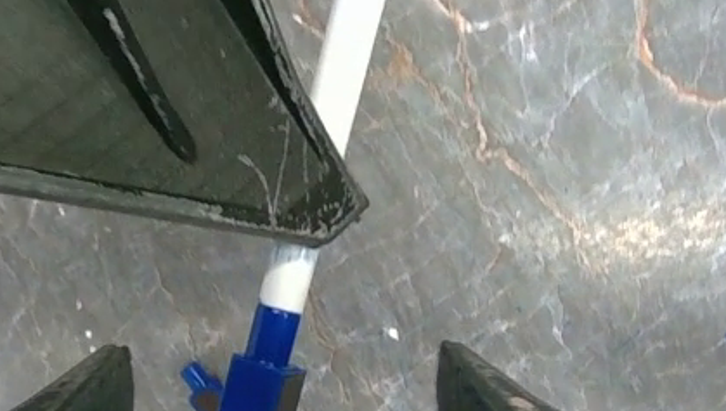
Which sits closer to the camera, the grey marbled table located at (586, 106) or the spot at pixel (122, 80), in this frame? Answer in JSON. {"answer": "spot at pixel (122, 80)"}
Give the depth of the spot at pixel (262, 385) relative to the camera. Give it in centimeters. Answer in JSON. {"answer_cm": 13.6}
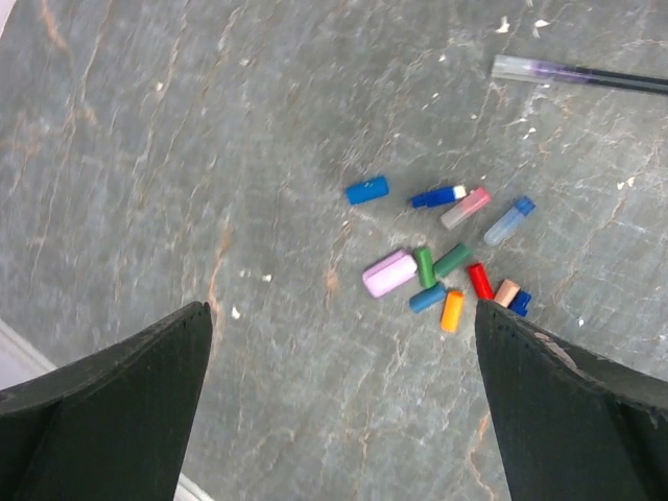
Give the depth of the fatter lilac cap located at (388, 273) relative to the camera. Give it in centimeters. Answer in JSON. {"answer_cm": 35.2}
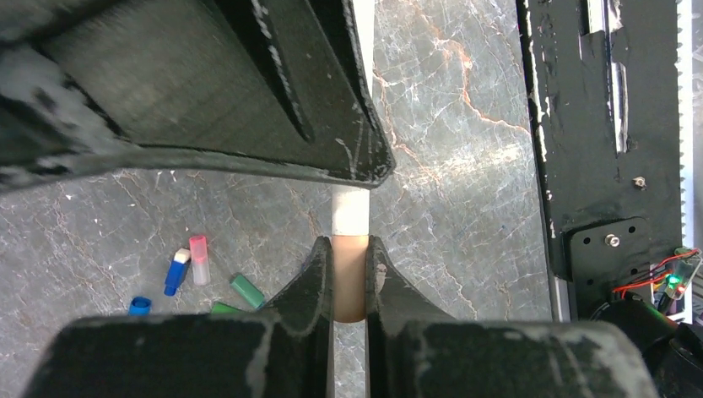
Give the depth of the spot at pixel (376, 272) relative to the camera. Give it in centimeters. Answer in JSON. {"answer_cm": 10.2}
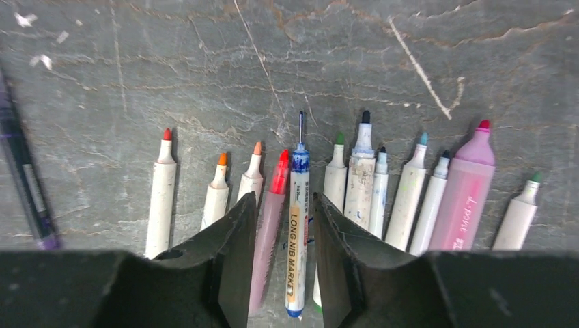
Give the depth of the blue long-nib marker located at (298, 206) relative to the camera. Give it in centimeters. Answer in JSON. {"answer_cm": 17.3}
